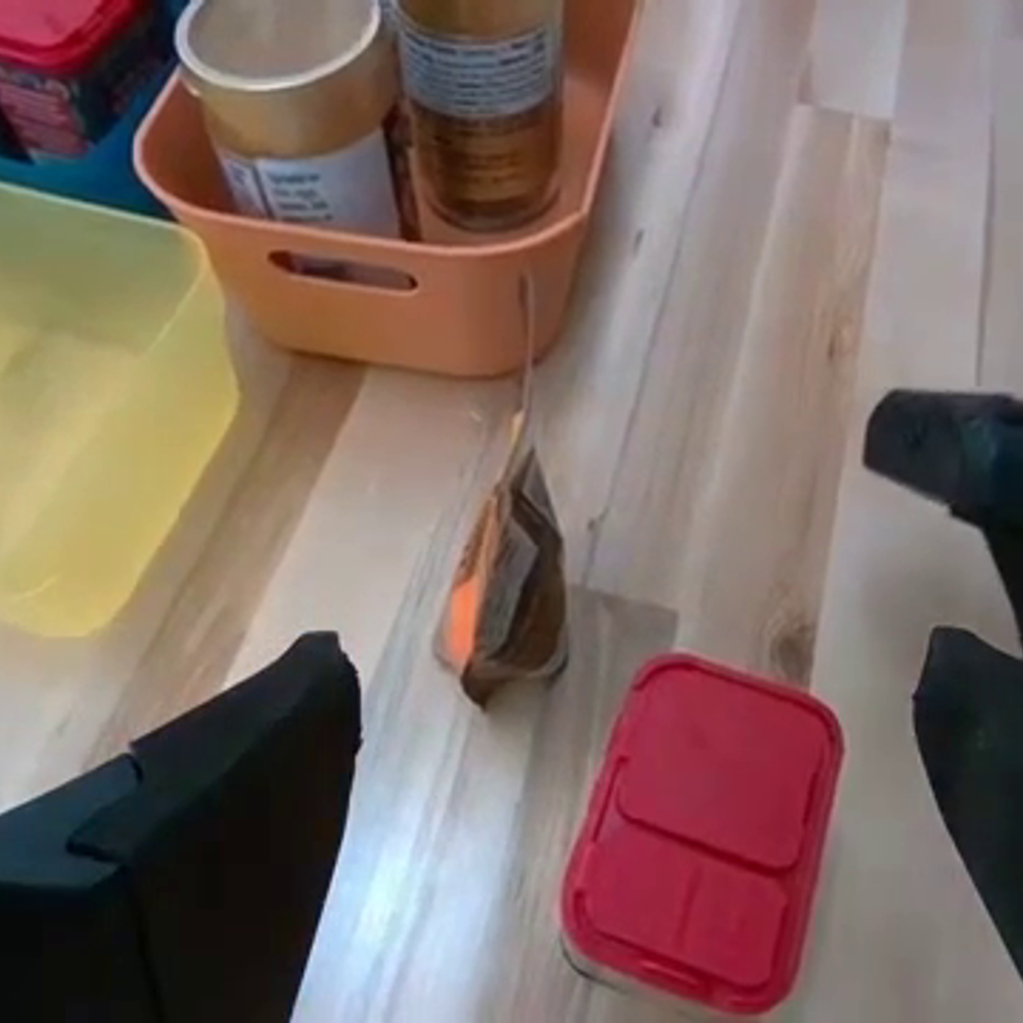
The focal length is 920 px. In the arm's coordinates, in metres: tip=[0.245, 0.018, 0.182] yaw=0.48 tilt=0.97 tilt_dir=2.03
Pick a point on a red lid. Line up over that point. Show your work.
Red lid: at (708, 808)
Going straight down, the gripper lands at: (596, 879)
Gap right in the picture: about 0.024 m
Gap up in the picture: about 0.013 m
Picture right, in the arm's axes = (cos(yaw), sin(yaw)) = (cos(0.48), sin(0.48)) = (0.887, 0.462)
Picture up, in the arm's axes = (-sin(yaw), cos(yaw)) = (-0.462, 0.887)
Move = gap right * picture right + gap up * picture up = 0.024 * (0.887, 0.462) + 0.013 * (-0.462, 0.887) = (0.015, 0.023) m
Target = tip + move = (0.245, 0.018) + (0.015, 0.023) = (0.260, 0.041) m
Distance to move = sqrt(0.015^2 + 0.023^2) = 0.027 m
Lined up before moving (within 0.02 m)? 0.027 >= 0.02, so no
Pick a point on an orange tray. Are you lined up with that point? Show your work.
Orange tray: at (444, 325)
Going straight down, the gripper lands at: (596, 879)
Gap right in the picture: about -0.044 m
Gap up in the picture: about 0.182 m
Picture right, in the arm's axes = (cos(yaw), sin(yaw)) = (cos(0.48), sin(0.48)) = (0.887, 0.462)
Picture up, in the arm's axes = (-sin(yaw), cos(yaw)) = (-0.462, 0.887)
Move = gap right * picture right + gap up * picture up = -0.044 * (0.887, 0.462) + 0.182 * (-0.462, 0.887) = (-0.123, 0.141) m
Target = tip + move = (0.245, 0.018) + (-0.123, 0.141) = (0.122, 0.159) m
Distance to move = sqrt((-0.123)^2 + 0.141^2) = 0.187 m
Lined up (within 0.02 m)? 0.187 >= 0.02, so no
